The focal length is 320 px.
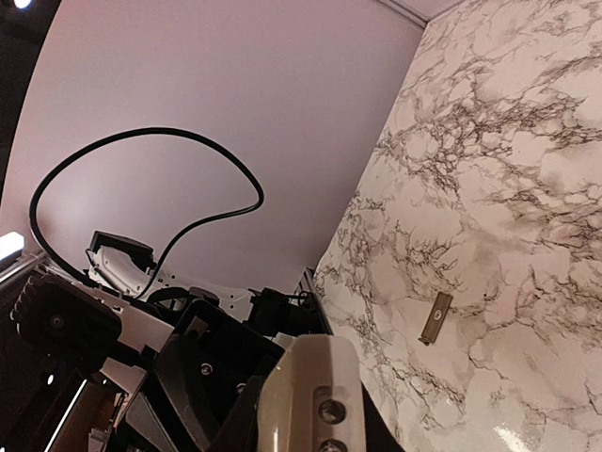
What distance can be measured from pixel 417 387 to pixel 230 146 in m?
0.629

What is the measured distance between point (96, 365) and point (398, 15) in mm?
933

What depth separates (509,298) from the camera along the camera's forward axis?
0.786 ft

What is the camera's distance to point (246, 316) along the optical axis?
56.6 centimetres

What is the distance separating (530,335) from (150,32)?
892mm

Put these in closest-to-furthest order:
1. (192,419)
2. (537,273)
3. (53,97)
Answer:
(192,419) < (537,273) < (53,97)

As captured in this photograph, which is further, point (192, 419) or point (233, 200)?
point (233, 200)

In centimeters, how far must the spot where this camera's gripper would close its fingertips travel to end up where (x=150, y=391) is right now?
9.3

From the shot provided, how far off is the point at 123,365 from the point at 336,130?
0.705 metres

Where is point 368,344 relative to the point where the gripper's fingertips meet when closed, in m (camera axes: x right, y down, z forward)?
(0.104, 0.120, 0.338)

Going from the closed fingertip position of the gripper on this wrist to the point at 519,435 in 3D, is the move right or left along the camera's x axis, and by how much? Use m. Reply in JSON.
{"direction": "right", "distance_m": 0.168}

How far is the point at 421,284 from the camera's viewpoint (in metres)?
0.373

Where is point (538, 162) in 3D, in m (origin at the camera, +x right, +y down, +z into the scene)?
(0.241, -0.060, 0.253)

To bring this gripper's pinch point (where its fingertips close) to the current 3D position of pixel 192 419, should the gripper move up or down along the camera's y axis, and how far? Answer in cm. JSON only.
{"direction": "down", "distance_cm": 2.3}

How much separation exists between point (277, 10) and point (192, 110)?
0.324 meters

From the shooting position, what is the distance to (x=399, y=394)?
322mm

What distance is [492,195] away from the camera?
0.308 m

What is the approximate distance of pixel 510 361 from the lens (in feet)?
0.690

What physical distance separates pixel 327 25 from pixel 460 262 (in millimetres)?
660

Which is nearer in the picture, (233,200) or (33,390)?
(233,200)

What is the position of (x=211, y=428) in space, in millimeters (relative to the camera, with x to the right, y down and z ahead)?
(-30, 75, 100)

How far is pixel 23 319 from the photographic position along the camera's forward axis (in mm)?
111

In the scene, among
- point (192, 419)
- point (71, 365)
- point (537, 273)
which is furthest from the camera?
point (537, 273)

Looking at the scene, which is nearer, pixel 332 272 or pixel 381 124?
pixel 332 272

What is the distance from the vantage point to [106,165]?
0.709 metres

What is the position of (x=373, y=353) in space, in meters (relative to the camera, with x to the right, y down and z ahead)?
(0.109, 0.176, 0.408)

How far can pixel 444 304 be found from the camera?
12.58 inches
